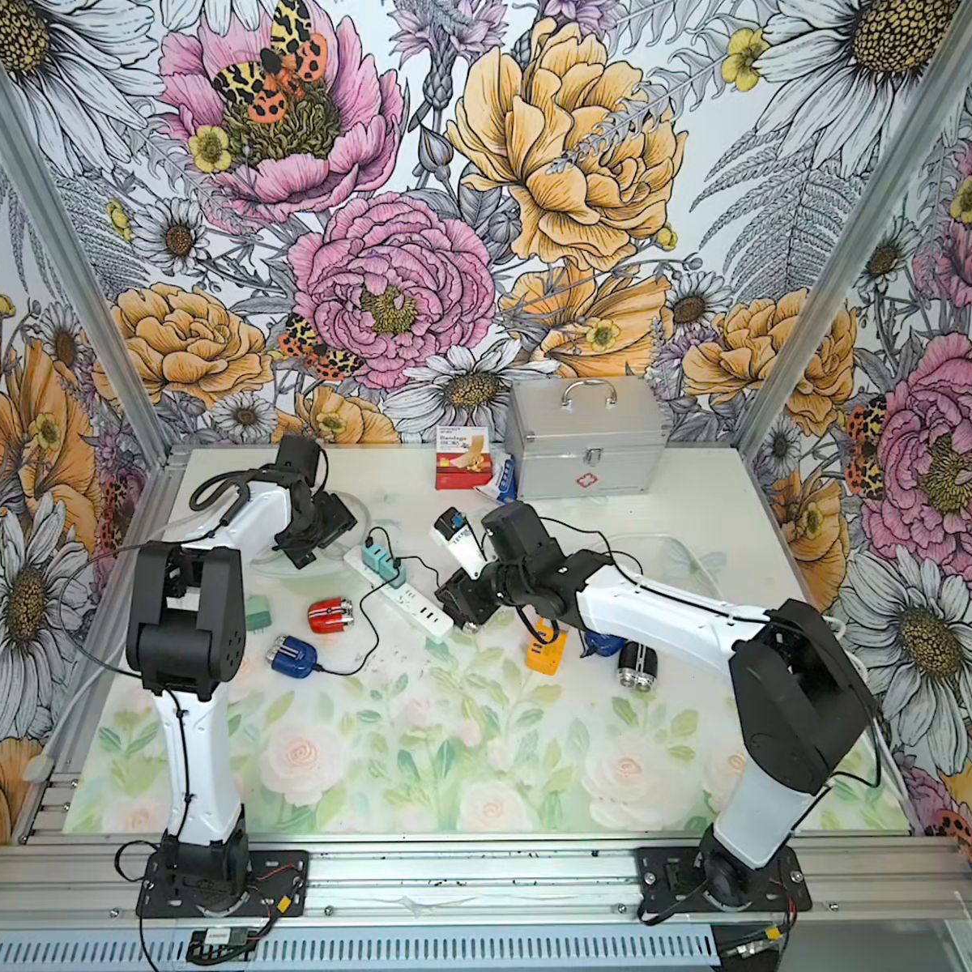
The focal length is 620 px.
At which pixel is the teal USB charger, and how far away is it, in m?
(376, 559), 0.988 m
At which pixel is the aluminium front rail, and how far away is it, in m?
(114, 884), 0.749 m
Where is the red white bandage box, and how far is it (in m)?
(463, 458), 1.172 m
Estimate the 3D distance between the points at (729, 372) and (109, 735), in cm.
119.4
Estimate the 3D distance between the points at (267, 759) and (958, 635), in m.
0.919
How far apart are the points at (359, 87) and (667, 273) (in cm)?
53.8
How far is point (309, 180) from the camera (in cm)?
88.3
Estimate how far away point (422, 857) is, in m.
0.797
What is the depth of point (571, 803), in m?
0.817
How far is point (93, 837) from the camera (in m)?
0.805
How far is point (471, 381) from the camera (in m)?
1.155
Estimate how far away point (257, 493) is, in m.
0.716
